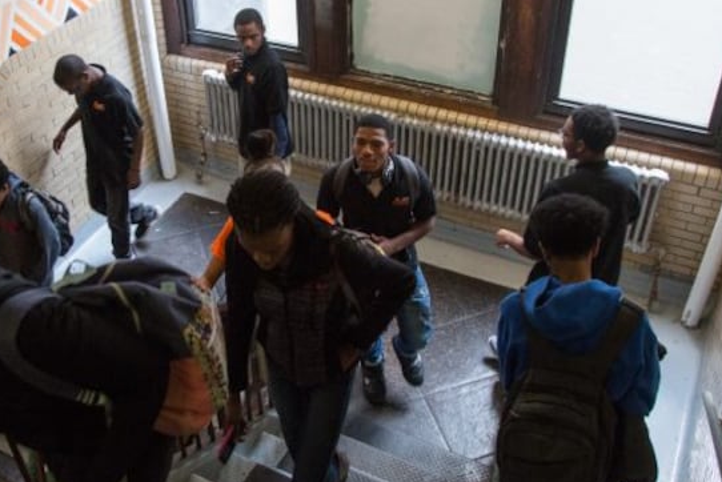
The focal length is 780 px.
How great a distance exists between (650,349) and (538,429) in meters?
0.40

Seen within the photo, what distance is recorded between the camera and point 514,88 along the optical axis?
212 inches

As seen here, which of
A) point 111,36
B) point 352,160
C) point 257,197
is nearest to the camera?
point 257,197

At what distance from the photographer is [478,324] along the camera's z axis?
17.3ft

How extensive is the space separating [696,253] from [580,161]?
2020mm

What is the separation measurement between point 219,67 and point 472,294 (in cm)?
276

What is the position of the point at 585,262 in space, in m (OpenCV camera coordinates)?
(0.70, 0.07, 2.48)

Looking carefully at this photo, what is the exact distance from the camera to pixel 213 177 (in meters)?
6.92

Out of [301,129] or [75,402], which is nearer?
[75,402]

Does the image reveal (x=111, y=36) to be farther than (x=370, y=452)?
Yes

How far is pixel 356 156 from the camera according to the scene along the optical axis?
3.64 meters

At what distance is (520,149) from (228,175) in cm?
273

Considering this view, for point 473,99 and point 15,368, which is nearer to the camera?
point 15,368

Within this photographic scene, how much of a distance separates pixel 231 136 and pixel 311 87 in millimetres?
979

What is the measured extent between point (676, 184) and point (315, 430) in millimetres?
3302

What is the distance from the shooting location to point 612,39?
16.6 feet

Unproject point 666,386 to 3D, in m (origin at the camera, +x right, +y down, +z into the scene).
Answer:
(1.85, 0.89, 4.82)

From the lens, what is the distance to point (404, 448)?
4.32 meters

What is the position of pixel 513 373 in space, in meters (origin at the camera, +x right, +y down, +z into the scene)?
(0.49, 0.43, 2.56)

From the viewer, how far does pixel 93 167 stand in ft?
17.6

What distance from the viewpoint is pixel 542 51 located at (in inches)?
204

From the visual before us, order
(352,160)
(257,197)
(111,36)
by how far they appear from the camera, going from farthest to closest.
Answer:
1. (111,36)
2. (352,160)
3. (257,197)

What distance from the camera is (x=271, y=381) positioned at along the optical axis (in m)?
2.93
